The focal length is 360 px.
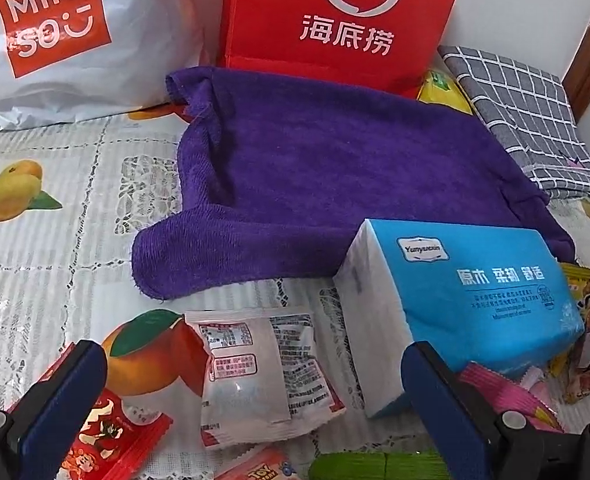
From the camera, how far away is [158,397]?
0.149 meters

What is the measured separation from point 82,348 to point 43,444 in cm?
3.6

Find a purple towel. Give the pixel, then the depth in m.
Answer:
[319,176], 0.285 m

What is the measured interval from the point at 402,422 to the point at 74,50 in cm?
34.1

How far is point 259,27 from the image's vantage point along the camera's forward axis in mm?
287

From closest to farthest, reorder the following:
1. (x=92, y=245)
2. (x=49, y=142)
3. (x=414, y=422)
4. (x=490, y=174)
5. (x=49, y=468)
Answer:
(x=49, y=468), (x=414, y=422), (x=92, y=245), (x=49, y=142), (x=490, y=174)

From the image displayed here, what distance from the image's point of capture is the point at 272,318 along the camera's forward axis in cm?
18.4

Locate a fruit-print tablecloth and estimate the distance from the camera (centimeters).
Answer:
(28, 280), 16.6 centimeters

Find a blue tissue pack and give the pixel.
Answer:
[464,297]

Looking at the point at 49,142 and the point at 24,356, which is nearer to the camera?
the point at 24,356

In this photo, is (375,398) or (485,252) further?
(485,252)

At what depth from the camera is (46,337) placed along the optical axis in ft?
0.491

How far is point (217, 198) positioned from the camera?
0.657 ft

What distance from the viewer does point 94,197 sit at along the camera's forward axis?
0.714 feet

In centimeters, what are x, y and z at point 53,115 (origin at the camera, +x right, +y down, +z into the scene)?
(-21.6, -11.6, 25.7)

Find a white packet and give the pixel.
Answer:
[261, 373]

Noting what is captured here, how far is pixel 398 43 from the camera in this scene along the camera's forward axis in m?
0.321

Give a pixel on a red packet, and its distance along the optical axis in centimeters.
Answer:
[110,444], 11.2 centimeters

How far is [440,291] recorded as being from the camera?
0.157 metres

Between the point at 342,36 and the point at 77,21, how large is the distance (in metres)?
0.240

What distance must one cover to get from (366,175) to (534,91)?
0.429 metres

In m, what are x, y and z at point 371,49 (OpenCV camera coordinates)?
(0.083, -0.192, 0.323)
